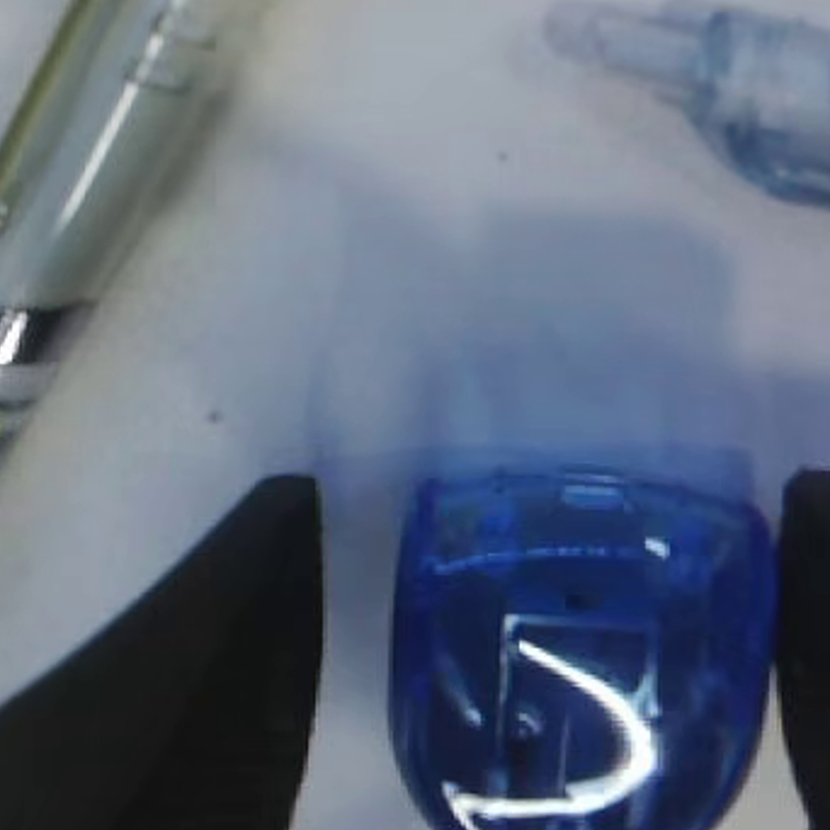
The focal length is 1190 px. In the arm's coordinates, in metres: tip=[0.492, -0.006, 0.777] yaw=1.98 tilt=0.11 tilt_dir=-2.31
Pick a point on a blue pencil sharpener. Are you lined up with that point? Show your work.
Blue pencil sharpener: at (583, 617)
Where the gripper would land: (550, 559)
Error right in the picture ≈ 0.003 m
Error up in the picture ≈ 0.000 m
Picture right, in the arm's axes = (cos(yaw), sin(yaw)) = (cos(1.98), sin(1.98)) = (-0.398, 0.917)
Picture up, in the arm's axes = (-sin(yaw), cos(yaw)) = (-0.917, -0.398)
Move = error right × picture right + error up × picture up = 0.003 × (-0.398, 0.917) + 0.000 × (-0.917, -0.398) = (-0.001, 0.003) m
Goal = tip + move = (0.492, -0.006) + (-0.001, 0.003) = (0.491, -0.003) m
Length of the move = √((-0.001)² + 0.003²) = 0.003 m
Lined up (within 0.02 m)? 0.003 < 0.02, so yes
